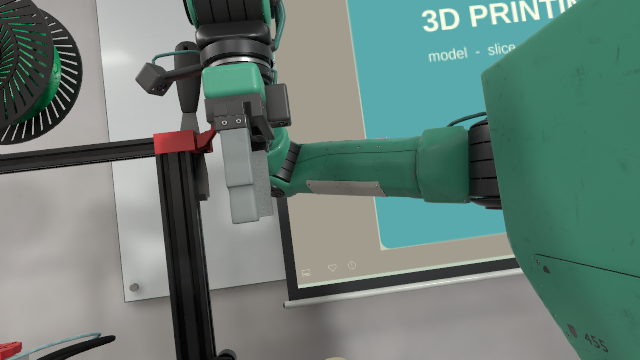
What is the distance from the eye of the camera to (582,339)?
0.976ft

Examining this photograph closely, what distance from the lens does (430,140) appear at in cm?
48.5

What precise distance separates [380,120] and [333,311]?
2.351ft

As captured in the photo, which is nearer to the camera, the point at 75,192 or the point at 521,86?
the point at 521,86

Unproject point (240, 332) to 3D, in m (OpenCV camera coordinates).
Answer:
(-0.286, 0.549, 1.251)

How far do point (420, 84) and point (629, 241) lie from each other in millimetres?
1131

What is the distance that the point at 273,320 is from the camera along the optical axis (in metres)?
1.258

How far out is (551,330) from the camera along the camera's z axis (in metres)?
1.297

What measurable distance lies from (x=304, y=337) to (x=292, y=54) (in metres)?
1.027

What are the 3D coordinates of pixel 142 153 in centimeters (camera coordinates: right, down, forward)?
(-20.7, -3.1, 40.4)

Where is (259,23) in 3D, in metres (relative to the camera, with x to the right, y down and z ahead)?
(-0.058, -0.149, 0.330)

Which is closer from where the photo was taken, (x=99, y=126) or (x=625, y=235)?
(x=625, y=235)

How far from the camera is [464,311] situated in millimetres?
1288

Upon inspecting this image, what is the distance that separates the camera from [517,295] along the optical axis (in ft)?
4.266

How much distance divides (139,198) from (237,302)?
0.515 meters

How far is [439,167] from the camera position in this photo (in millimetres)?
473

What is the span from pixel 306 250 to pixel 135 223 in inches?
24.41

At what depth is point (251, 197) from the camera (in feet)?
0.888

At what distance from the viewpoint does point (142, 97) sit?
1.271 m

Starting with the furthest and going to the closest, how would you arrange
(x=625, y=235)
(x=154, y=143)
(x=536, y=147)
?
1. (x=154, y=143)
2. (x=536, y=147)
3. (x=625, y=235)

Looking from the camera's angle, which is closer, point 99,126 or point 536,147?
point 536,147

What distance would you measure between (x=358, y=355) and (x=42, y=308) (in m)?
1.137

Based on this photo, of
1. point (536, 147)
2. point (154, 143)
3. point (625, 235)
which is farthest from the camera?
point (154, 143)
